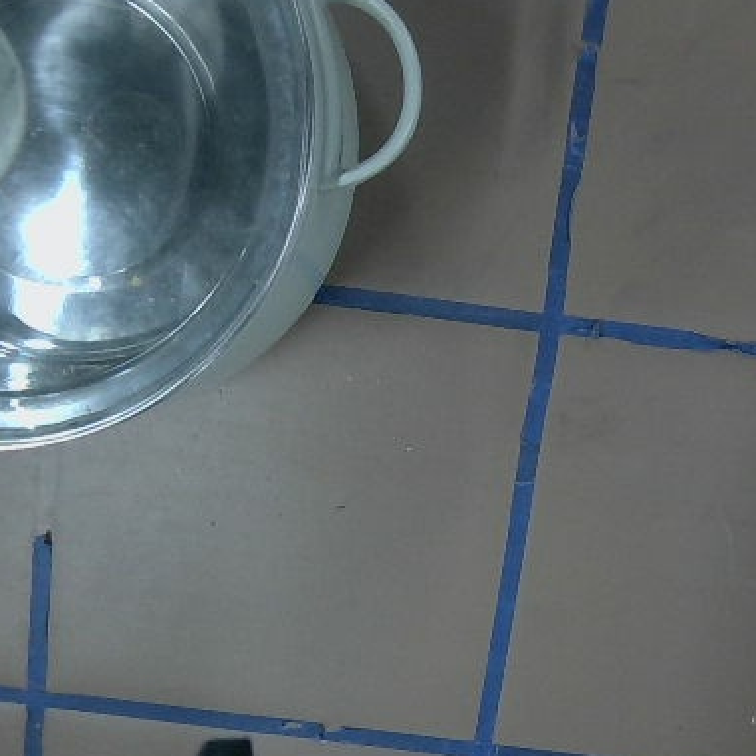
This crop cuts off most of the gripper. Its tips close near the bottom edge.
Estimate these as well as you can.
[INFO] the lid @ (x=66, y=127) ahead of fingertips along the tool axis: 23.9 cm
[INFO] pre-approach TCP alignment for the lid @ (x=66, y=127): left 17.6 cm, then up 15.3 cm
